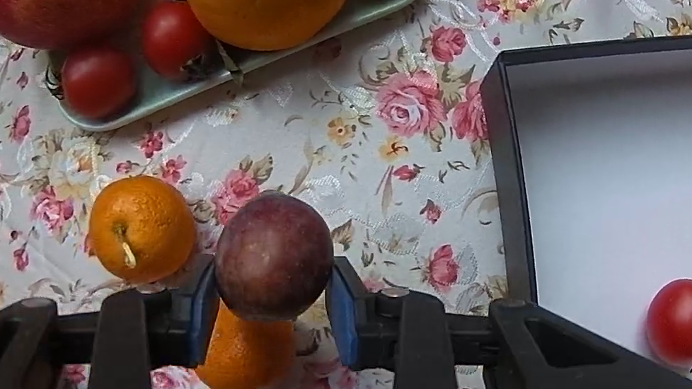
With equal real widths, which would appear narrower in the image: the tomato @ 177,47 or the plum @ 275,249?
The tomato.
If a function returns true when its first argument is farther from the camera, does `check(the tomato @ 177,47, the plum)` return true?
Yes.
